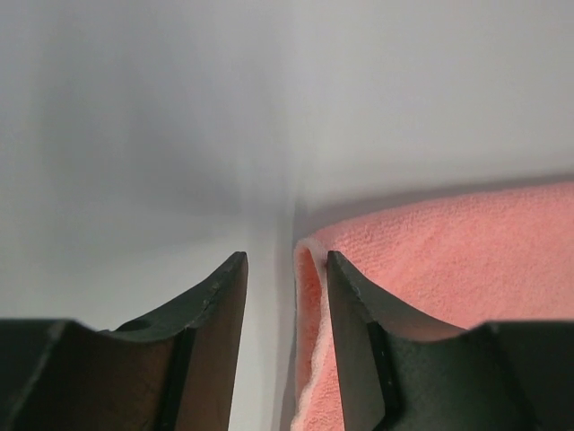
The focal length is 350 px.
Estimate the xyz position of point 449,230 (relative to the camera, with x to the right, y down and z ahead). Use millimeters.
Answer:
(87, 7, 191)

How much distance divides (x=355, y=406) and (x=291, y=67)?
12.7 centimetres

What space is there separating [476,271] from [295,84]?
0.153m

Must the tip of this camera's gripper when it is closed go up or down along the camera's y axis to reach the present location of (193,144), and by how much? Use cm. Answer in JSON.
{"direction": "up", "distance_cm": 4.8}

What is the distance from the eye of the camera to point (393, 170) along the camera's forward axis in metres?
0.178

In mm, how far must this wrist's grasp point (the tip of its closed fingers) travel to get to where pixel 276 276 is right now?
25

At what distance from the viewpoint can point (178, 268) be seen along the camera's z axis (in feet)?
0.506

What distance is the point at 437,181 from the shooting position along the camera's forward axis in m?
0.189

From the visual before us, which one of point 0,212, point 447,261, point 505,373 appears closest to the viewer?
point 505,373

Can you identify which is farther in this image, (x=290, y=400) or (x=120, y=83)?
(x=290, y=400)

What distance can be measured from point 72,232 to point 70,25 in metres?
0.074

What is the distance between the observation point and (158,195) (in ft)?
0.471

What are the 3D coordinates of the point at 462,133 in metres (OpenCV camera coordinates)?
(0.092, -0.045, 0.186)

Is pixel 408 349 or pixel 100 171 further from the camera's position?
pixel 100 171

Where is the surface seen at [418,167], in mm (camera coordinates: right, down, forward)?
(67, -27, 183)

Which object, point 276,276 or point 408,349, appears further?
point 276,276

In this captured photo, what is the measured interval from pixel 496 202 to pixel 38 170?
8.83 inches

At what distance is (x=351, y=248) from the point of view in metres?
0.169

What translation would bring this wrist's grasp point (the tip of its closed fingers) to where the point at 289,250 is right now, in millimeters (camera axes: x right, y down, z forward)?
(1, -2, 21)

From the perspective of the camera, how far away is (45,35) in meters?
0.117

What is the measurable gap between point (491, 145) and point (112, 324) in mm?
214

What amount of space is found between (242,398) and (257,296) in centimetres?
5.8

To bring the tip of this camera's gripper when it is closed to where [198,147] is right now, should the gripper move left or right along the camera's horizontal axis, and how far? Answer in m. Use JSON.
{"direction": "left", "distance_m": 0.036}

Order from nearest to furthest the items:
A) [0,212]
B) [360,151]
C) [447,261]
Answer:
[0,212] → [360,151] → [447,261]

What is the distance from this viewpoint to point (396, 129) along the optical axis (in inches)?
6.79

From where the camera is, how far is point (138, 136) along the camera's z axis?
0.136 metres

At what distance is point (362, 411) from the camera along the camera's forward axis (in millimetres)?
82
